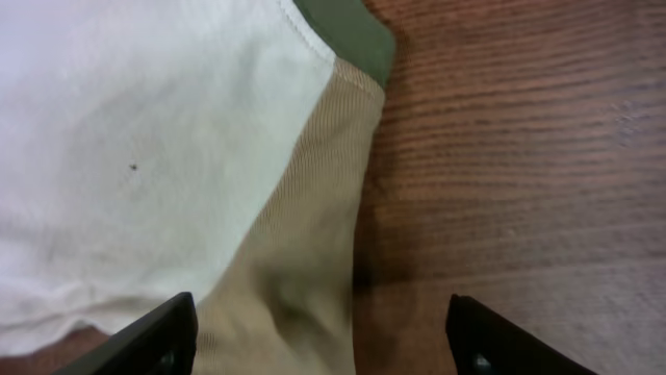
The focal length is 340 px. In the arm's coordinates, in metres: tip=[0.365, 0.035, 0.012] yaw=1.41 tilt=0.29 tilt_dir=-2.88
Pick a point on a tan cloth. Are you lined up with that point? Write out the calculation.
Tan cloth: at (276, 310)
Spot straight below the gripper: (337, 277)
Offset right in the picture ≈ -0.021 m
Offset up in the picture ≈ -0.014 m
Picture right, in the arm's axes = (cos(yaw), sin(yaw)) = (cos(1.41), sin(1.41)) = (0.160, 0.987)
Picture up, in the arm's axes = (-sin(yaw), cos(yaw)) = (-0.987, 0.160)
Move = offset right × picture right + offset up × picture up = -0.021 × (0.160, 0.987) + (-0.014) × (-0.987, 0.160) = (0.010, -0.023) m
New position = tip + move = (0.365, 0.035) + (0.010, -0.023) = (0.375, 0.012) m
Length of the move = √(0.010² + (-0.023)²) = 0.025 m
Lined up (within 0.02 m)? 0.025 ≥ 0.02, so no
